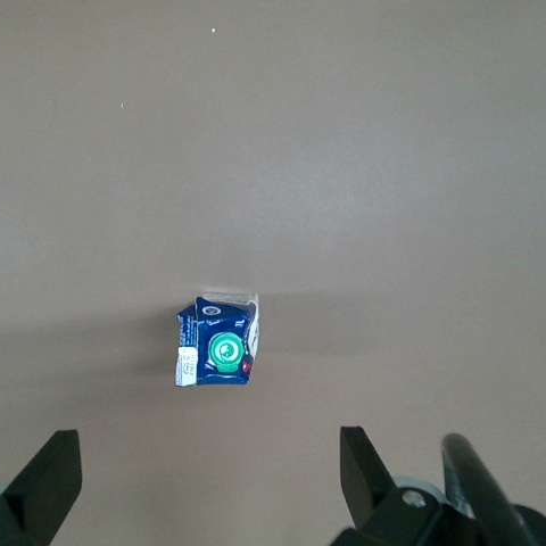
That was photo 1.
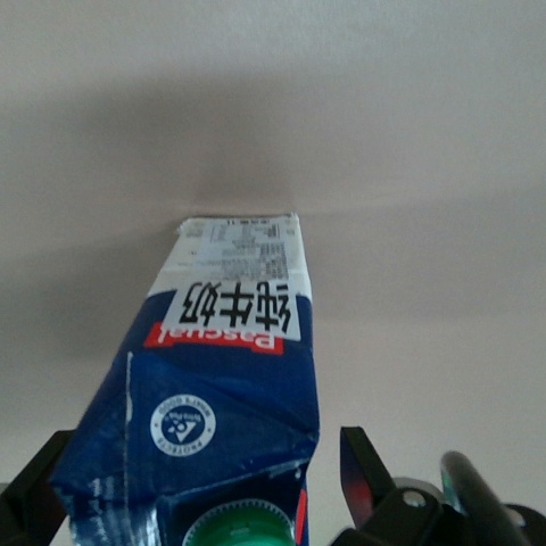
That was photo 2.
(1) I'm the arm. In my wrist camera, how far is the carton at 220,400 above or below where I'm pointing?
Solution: up by 1.1in
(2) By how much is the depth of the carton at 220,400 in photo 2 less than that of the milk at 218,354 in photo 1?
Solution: 11.0in
